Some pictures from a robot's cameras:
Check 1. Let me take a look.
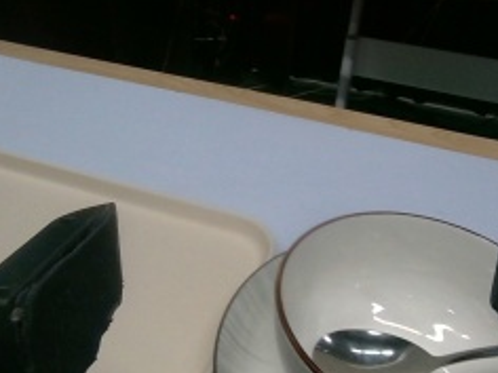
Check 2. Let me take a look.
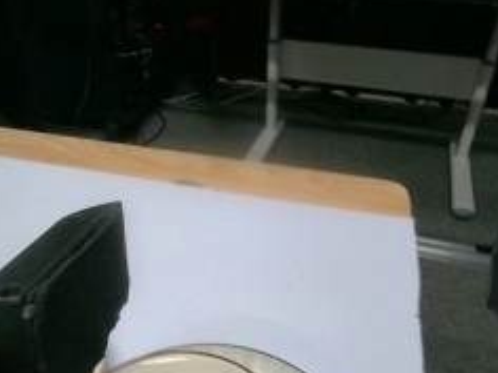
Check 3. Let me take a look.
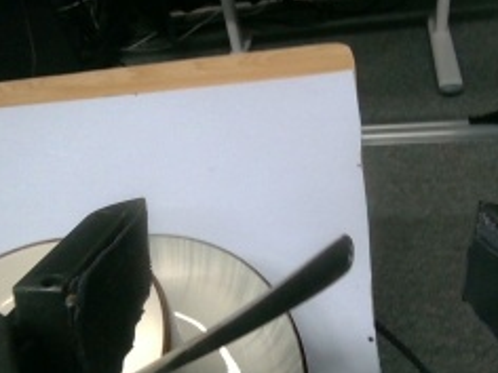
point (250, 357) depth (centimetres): 19.6
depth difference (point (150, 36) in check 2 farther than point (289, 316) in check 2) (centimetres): 174.4
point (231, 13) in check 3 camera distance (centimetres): 172.4
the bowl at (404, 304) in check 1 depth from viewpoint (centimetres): 21.9
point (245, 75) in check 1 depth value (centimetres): 228.4
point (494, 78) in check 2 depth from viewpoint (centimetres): 197.6
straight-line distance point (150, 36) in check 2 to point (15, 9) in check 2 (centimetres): 77.1
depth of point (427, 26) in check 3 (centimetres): 174.7
